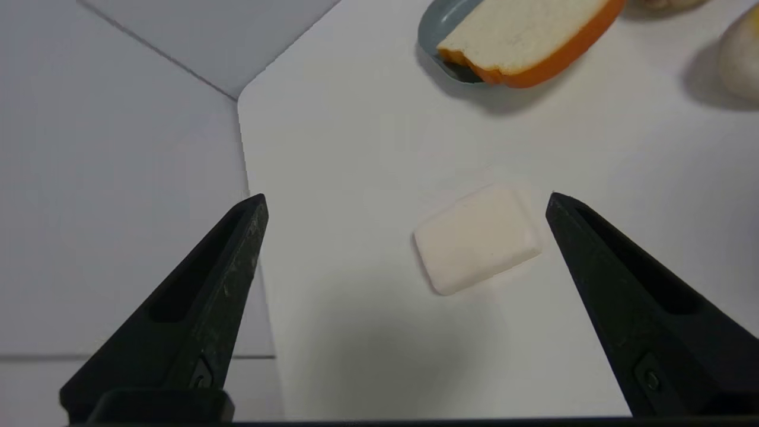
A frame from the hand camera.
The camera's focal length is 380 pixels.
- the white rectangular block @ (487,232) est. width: 3.3 inches
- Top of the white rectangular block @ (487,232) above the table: 1.1 inches
